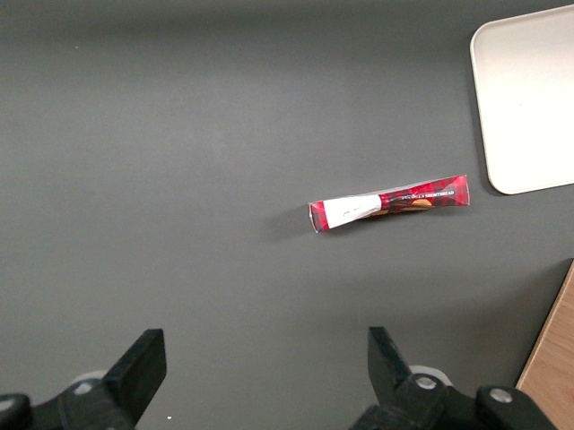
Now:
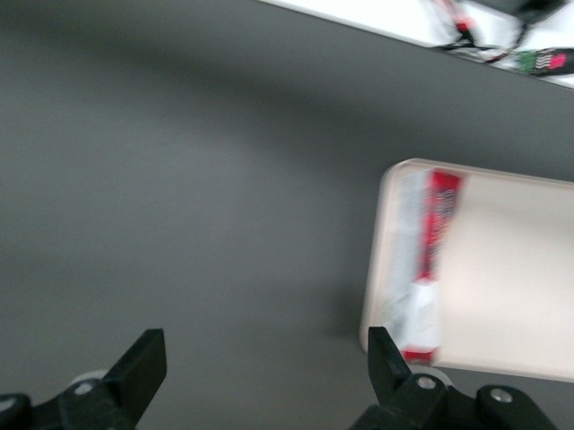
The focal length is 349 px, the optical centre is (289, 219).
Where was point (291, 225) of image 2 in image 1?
[401, 115]
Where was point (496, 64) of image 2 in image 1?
out of view
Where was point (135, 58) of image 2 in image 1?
[234, 22]
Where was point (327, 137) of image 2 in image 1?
[408, 31]
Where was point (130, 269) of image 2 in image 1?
[286, 191]
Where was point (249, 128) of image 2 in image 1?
[342, 46]
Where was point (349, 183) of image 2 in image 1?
[438, 63]
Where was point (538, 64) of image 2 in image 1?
out of view
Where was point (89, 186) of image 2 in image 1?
[233, 137]
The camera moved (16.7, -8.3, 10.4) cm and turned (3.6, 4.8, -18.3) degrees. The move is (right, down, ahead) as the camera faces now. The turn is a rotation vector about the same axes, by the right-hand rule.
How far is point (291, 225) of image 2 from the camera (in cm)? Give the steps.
Match in image 1: (401, 115)
Lens distortion: small
With the camera's turn undone = (401, 115) rotated by (-3.6, -4.8, 18.3) degrees = (391, 175)
Parallax in x = 391 - 291 = 100 px
Pixels from centre = 391 - 289 = 102 px
Depth = (focal length * move right - pixels from centre * move ahead) / parallax = (349 * 16.7 - 102 * 10.4) / 100 = (5828.3 - 1060.8) / 100 = 4767.5 / 100 = 47.7 cm
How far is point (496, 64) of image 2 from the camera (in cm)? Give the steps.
Match in image 1: out of view, so can't triangulate
Estimated depth: about 47.8 cm
